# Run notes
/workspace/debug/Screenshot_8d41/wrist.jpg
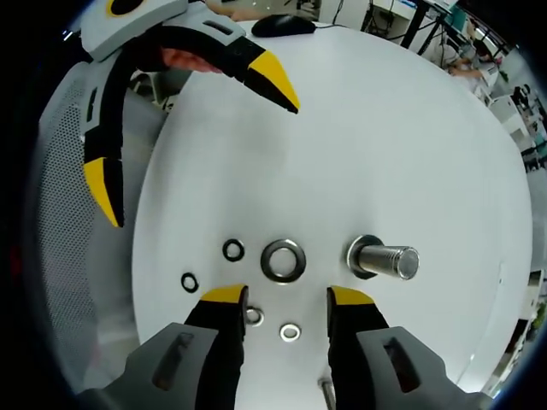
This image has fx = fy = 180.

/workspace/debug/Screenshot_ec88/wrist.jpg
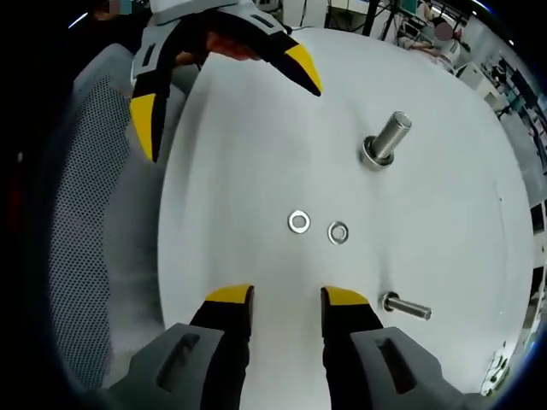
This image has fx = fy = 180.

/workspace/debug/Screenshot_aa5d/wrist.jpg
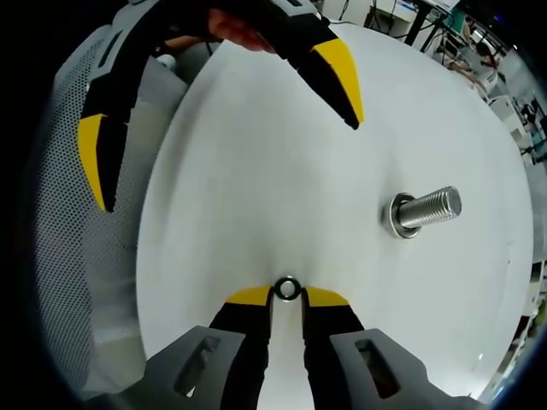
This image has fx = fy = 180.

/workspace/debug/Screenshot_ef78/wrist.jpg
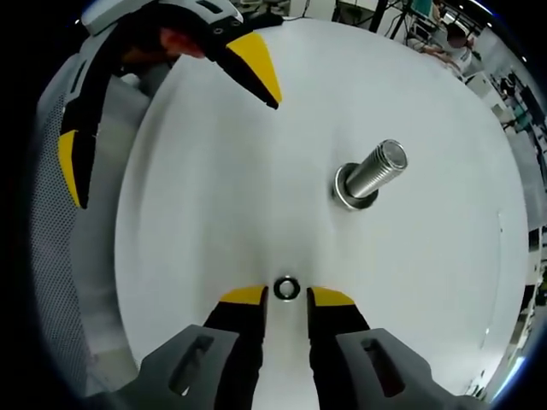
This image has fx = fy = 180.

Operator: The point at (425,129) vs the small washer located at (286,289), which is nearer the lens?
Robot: small washer located at (286,289)
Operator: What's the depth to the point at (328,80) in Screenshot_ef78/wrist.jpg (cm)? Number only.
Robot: 17.2
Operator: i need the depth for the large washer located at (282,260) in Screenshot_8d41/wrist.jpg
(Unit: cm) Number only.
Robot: 14.3
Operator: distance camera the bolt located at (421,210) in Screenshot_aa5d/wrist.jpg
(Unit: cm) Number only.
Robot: 9.0
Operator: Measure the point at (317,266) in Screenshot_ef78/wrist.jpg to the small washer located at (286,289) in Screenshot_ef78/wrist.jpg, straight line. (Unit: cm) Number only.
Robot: 2.9
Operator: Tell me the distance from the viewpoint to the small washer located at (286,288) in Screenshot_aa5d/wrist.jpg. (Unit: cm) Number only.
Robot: 12.3
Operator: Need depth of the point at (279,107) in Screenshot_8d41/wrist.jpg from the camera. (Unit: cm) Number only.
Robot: 16.9
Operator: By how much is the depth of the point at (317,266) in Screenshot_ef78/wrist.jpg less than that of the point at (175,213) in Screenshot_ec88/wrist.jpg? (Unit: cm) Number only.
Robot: 3.3
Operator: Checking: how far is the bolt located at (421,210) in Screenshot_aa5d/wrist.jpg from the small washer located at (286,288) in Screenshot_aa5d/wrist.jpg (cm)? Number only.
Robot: 10.8
